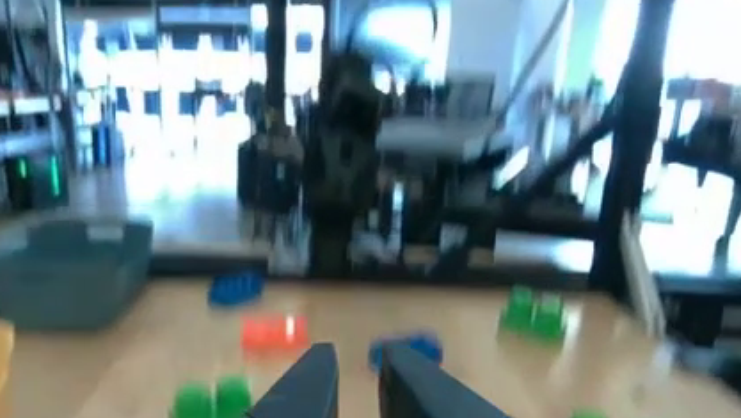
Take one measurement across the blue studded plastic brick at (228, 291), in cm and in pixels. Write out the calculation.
Actual size ≈ 6.8 cm
Edges: (208, 294), (262, 286)
Apparent size = √((262 - 208)² + (294 - 286)²) = 55 px
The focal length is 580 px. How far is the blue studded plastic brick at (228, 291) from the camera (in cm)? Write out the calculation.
Distance from the camera = focal length · actual size / apparent size = 580 · 6.8 / 55 = 71.7 cm
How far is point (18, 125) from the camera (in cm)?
439.2
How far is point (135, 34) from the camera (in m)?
4.553
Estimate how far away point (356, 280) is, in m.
0.759
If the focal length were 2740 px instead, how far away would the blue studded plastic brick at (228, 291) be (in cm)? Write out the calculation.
Distance from the camera = focal length · actual size / apparent size = 2740 · 6.8 / 55 = 338.8 cm
